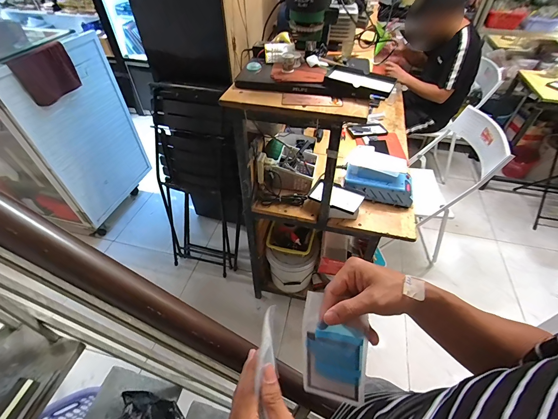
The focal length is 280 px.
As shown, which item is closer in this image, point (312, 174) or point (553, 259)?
point (312, 174)

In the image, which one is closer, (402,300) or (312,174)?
(402,300)

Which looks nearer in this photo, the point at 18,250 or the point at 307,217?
the point at 18,250

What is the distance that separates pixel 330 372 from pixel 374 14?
4.795 feet

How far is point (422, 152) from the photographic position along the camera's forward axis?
1.630m

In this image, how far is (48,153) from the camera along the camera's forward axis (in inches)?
49.72

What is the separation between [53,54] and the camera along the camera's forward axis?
115.4cm

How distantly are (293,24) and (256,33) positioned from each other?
52.6 centimetres

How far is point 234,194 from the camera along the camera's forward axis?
4.440ft

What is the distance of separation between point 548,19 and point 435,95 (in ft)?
1.671

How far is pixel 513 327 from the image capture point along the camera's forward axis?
1.185 feet

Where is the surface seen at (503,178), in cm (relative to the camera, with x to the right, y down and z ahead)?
(141.5, -19.6, 175.8)

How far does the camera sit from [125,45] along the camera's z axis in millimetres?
2157

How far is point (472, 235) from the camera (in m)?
1.661

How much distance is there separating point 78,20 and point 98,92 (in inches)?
47.24

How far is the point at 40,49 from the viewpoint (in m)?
1.107

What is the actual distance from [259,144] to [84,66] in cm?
102.5

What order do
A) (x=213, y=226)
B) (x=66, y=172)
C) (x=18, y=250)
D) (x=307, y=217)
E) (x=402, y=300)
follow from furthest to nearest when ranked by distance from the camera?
(x=213, y=226), (x=66, y=172), (x=307, y=217), (x=402, y=300), (x=18, y=250)

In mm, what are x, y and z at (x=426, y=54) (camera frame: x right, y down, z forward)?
(876, -922, 1665)

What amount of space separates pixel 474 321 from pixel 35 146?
161.3cm

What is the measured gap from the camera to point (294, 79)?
0.756 m

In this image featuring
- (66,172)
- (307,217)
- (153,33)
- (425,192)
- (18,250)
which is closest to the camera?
(18,250)

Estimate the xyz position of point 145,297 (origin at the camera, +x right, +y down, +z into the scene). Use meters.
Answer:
(-0.156, 0.102, 0.326)
